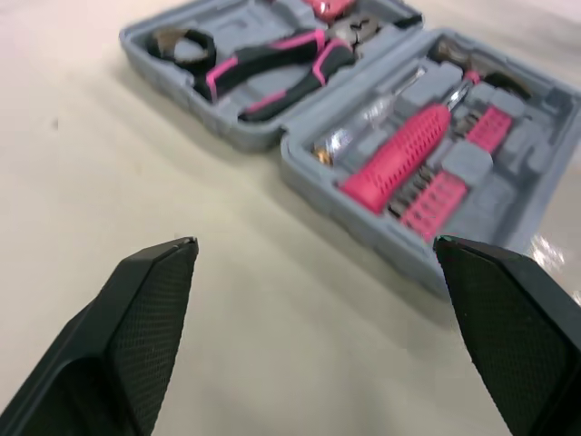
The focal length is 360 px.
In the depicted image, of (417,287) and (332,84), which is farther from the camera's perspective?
(332,84)

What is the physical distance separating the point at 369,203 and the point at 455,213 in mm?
53

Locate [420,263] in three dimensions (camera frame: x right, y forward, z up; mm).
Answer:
(53, 147, -19)

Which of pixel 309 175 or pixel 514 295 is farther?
pixel 309 175

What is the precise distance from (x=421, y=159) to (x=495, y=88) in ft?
0.324

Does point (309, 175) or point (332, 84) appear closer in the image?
point (309, 175)

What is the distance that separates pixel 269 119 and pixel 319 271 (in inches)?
3.43

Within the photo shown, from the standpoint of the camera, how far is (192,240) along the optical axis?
0.344 ft

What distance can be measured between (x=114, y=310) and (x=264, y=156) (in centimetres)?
13.7

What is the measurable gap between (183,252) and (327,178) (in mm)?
91

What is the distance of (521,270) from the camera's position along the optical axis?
6.9 cm

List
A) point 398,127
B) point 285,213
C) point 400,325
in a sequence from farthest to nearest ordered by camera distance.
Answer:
point 398,127 > point 285,213 > point 400,325

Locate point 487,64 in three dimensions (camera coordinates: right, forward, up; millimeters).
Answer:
(139, 250, 109)

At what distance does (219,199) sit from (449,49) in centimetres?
21.0

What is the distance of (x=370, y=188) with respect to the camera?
167 mm

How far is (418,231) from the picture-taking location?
161mm

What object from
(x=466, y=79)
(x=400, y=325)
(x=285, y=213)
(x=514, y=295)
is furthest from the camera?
(x=466, y=79)

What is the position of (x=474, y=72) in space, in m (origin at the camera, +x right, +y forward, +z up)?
(0.127, 0.245, 0.100)

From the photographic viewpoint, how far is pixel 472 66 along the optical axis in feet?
0.817

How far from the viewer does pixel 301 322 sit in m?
0.144

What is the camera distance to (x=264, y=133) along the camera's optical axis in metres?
0.183

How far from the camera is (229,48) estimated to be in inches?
9.01

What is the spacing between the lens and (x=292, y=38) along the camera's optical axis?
0.230 m
